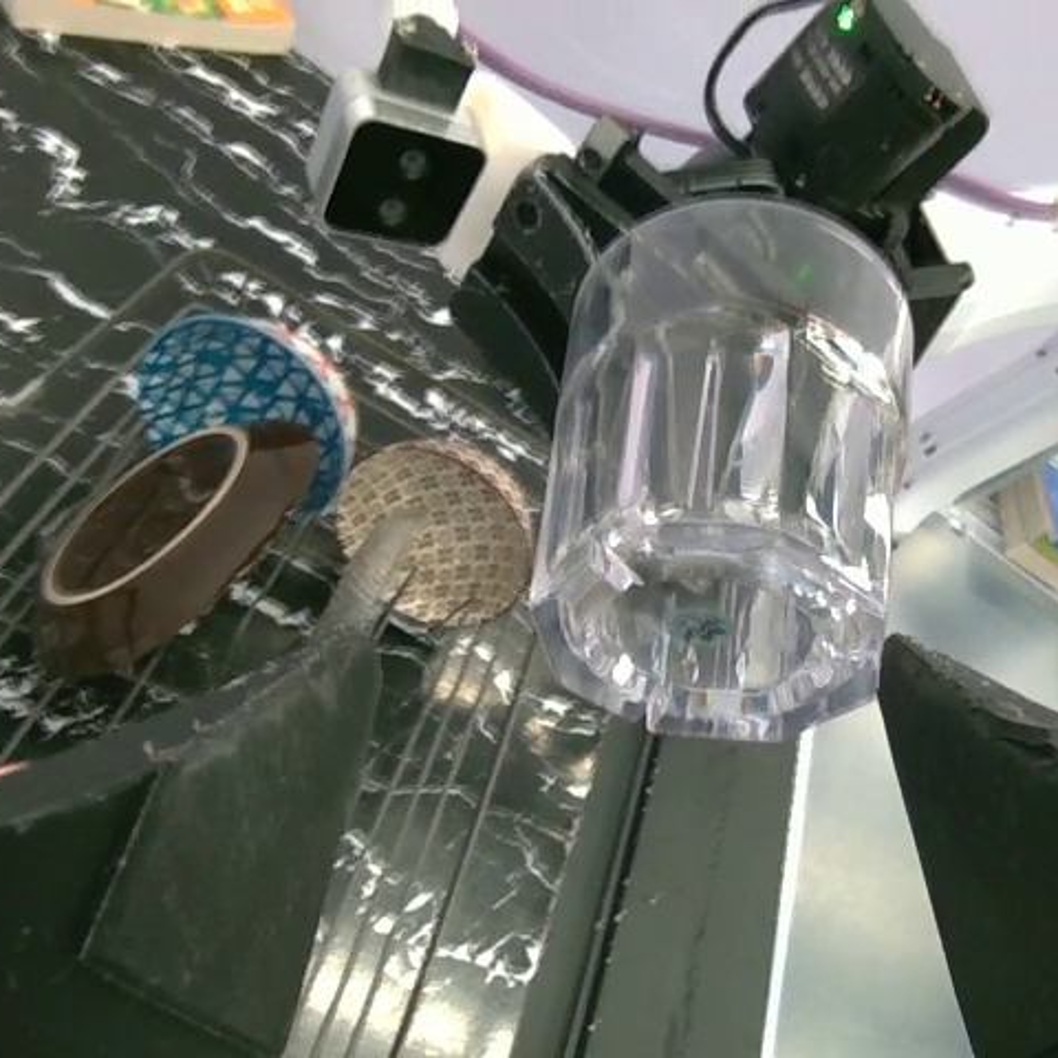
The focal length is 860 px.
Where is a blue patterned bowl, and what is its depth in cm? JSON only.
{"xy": [212, 369], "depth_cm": 45.2}
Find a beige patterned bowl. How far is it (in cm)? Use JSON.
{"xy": [472, 556], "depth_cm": 49.2}
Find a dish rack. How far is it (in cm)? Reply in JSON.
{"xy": [36, 441], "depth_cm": 46.7}
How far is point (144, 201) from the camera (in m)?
0.577
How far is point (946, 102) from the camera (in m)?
0.263
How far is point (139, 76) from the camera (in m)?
0.627
